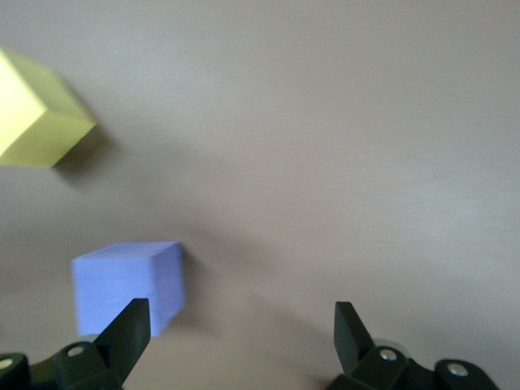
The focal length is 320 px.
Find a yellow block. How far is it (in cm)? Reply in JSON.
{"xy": [44, 121], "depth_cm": 23.2}
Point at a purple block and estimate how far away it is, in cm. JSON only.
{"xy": [119, 272], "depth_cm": 22.3}
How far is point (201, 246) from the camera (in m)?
0.275
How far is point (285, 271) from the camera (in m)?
0.269
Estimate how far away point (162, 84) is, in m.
0.271
